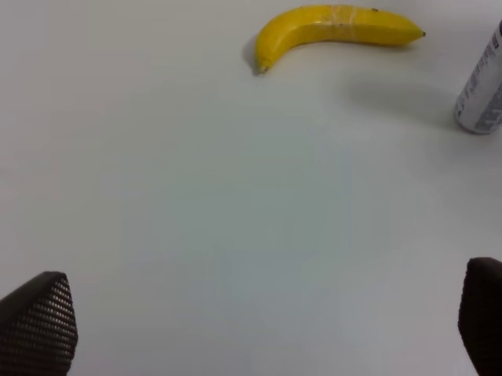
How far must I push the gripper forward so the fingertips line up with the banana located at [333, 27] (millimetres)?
415
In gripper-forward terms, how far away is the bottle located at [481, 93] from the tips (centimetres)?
32
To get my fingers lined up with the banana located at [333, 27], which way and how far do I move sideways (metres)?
0.08 right
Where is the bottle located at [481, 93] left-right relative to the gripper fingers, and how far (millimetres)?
199 right
